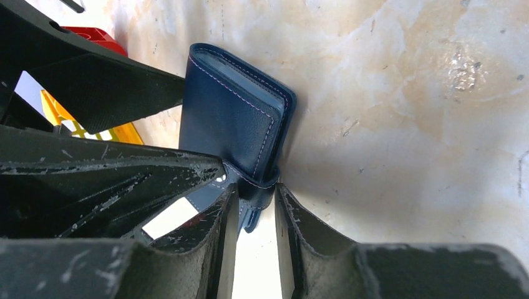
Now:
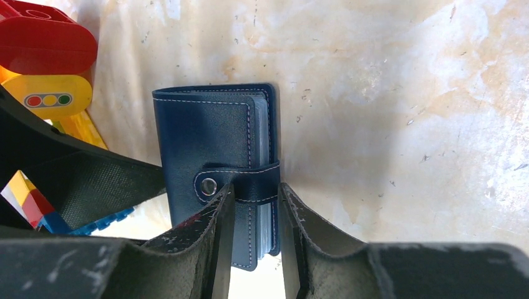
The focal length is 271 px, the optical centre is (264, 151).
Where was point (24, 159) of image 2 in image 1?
moved
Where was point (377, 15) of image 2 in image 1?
[311, 29]
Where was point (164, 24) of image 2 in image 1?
[165, 38]
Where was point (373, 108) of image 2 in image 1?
[315, 119]
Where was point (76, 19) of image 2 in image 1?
[113, 34]
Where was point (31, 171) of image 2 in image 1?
moved
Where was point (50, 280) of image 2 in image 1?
on the gripper
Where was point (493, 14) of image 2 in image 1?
[407, 27]
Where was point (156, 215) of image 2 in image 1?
hidden
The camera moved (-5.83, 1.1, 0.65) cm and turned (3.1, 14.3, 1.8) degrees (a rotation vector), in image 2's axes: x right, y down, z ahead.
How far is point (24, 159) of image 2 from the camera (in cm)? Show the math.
In image 1: it moved, so can't triangulate
Estimated depth ≈ 14.9 cm
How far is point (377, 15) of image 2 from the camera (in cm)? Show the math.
In image 1: (311, 29)
Lens distortion: small
With the camera's turn undone = (311, 29) rotated by (-3.1, -14.3, -1.8) degrees = (239, 47)
Shift in x = 239 − 377 = -138 px
Pixels from centre = 239 − 264 = -25 px
Depth = (focal length × move right − pixels from centre × move ahead) / shift = (271 × (-5.83) − (-25) × 0.65) / (-138) = (-1579.93 − (-16.25)) / (-138) = -1563.68 / (-138) = 11.3 cm
